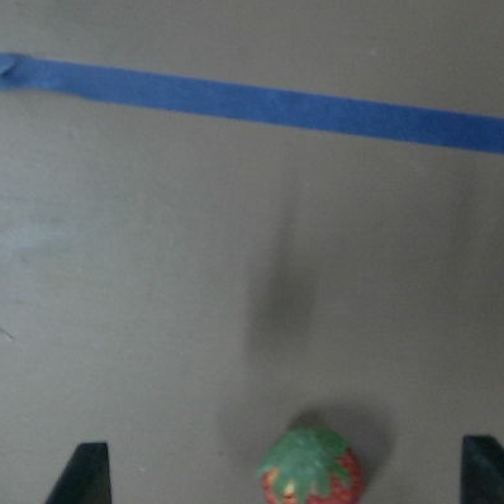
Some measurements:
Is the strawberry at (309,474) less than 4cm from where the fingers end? yes
